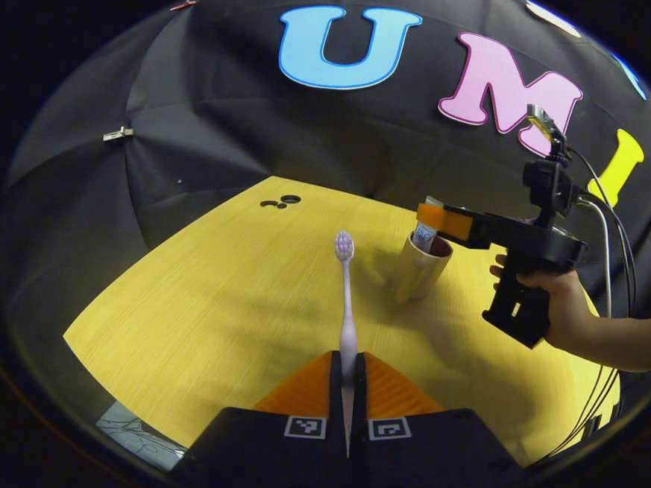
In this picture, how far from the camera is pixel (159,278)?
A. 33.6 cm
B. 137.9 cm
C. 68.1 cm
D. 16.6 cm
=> A. 33.6 cm
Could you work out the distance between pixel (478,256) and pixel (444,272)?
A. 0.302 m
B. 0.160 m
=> B. 0.160 m
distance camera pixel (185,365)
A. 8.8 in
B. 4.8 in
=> A. 8.8 in
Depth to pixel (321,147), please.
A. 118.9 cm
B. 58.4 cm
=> B. 58.4 cm
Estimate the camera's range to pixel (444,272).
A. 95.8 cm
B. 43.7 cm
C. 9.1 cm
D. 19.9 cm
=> B. 43.7 cm
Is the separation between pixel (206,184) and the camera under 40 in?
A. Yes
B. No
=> A. Yes
